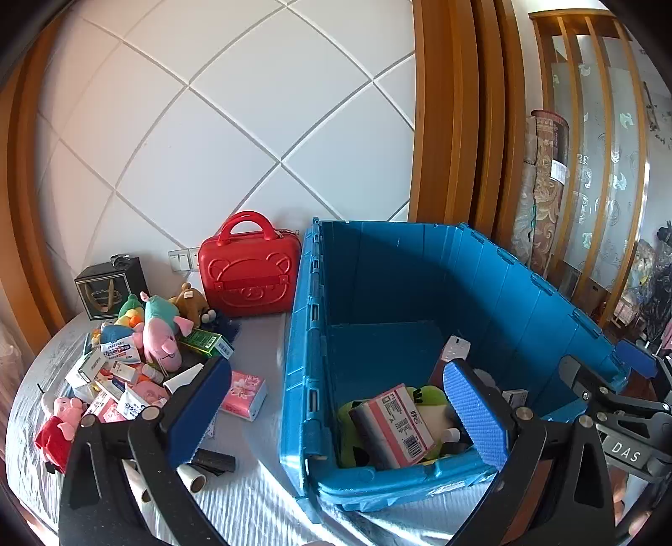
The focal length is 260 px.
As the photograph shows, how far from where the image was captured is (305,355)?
20.6 cm

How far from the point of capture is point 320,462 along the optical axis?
13.0 centimetres

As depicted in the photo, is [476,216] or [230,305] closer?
[230,305]

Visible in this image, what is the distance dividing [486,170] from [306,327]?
87.8 centimetres

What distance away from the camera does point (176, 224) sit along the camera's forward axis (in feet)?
2.365

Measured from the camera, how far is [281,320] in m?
0.733

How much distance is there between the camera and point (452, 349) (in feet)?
1.533

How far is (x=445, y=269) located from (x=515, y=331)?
30.8 centimetres

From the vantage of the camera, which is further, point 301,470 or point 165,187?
point 165,187

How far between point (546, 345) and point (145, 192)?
1.096m

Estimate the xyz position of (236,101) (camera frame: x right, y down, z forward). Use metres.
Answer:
(-0.297, -0.552, 0.594)

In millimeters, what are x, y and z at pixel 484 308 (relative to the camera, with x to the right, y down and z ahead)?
(328, 54, 498)

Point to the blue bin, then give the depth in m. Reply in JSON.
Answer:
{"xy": [303, 336], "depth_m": 0.231}

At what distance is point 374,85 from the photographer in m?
0.657

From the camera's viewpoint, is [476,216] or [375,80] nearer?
[375,80]

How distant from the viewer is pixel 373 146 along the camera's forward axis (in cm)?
76.5

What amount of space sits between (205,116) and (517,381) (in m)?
1.031

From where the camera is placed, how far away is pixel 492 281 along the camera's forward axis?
473mm
